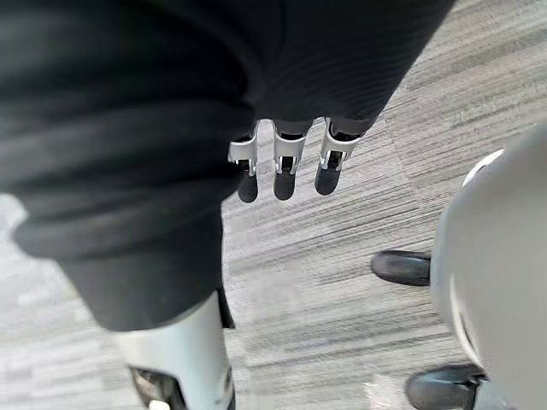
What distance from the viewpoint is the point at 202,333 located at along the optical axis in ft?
0.226

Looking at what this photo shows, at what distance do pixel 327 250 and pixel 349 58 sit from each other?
0.541 meters

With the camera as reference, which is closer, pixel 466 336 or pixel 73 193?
pixel 73 193

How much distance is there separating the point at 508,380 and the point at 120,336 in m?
0.176

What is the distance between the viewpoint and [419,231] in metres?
0.527

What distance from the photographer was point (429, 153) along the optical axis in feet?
1.766

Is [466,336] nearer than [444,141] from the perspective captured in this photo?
Yes

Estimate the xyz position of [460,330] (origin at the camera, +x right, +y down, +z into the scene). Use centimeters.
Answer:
(11.7, 7.0, 15.6)

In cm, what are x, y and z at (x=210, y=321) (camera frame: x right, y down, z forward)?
(-1.6, 2.9, 7.2)

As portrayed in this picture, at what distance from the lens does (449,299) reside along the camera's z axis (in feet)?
0.522

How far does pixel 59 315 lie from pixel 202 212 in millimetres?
1054

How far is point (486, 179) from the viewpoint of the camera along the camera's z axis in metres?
0.127

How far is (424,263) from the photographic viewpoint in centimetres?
50.3

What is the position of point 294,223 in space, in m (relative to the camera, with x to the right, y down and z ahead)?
(0.064, 0.019, 0.614)

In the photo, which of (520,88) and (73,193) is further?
(520,88)

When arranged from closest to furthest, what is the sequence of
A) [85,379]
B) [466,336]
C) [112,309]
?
[112,309], [466,336], [85,379]

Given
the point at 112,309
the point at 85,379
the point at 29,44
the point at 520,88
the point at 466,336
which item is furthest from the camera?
the point at 85,379

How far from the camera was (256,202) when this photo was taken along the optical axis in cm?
65.4

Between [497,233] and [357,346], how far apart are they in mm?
499

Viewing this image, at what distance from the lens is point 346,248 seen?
56.8 centimetres

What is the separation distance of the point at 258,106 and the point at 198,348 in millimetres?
69

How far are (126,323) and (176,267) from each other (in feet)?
0.060

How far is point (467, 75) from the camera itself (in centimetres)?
53.5
